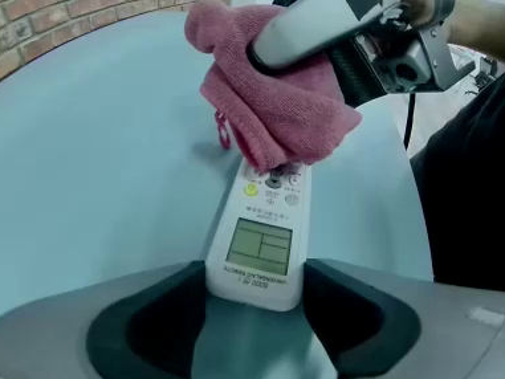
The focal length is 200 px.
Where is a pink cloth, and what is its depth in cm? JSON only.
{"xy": [293, 117], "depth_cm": 9.8}
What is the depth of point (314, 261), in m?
0.09
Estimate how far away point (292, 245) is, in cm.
9.7
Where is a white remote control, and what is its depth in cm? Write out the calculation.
Pixel: (257, 253)
Opposite edges: (217, 228), (307, 239)
Apparent size = sqrt((307 - 217)^2 + (239 - 228)^2) = 91 px
Actual size: about 4.7 cm
Depth = focal length * actual size / apparent size = 200 * 4.7 / 91 = 10.3 cm
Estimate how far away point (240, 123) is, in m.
0.11
